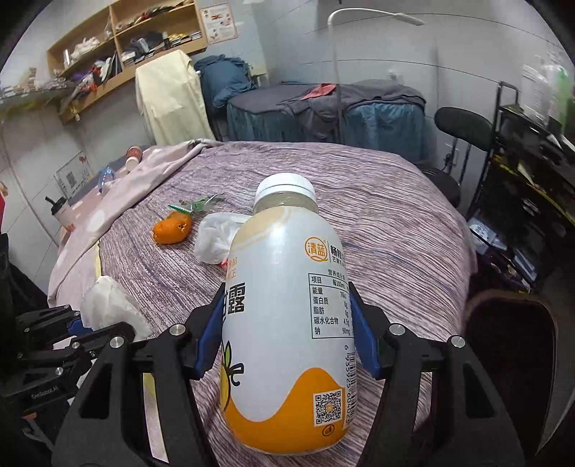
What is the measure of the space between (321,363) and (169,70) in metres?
1.786

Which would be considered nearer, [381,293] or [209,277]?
[381,293]

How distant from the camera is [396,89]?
0.757 m

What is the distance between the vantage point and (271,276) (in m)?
0.085

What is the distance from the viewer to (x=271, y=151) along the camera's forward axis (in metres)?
0.436

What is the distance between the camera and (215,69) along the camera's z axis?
1.829 meters

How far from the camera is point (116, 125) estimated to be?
4.674 ft

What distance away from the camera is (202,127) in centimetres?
135.3

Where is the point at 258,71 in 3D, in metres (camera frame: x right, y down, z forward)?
(-0.377, -2.025, 2.232)

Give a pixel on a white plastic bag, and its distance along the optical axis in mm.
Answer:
(216, 237), 257 mm

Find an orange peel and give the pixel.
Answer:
[171,230]

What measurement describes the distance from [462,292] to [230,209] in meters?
0.317

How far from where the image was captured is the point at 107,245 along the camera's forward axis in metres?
0.362

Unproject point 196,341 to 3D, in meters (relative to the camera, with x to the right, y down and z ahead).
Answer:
(-0.035, 0.042, 0.071)

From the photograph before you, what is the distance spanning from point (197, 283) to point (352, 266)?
0.187 m

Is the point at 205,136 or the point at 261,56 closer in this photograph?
the point at 205,136

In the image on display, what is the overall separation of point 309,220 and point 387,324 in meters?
0.058

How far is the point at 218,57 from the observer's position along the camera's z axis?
6.118ft

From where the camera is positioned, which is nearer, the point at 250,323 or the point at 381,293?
the point at 250,323
